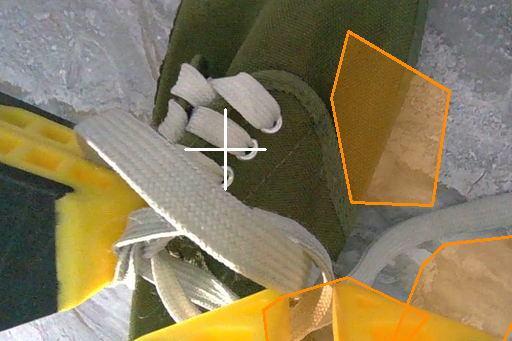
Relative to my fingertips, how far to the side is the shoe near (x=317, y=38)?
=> right by 0.002 m
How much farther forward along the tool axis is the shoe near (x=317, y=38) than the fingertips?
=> approx. 0.057 m
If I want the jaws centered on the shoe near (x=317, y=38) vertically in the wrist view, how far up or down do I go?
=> up by 0.057 m
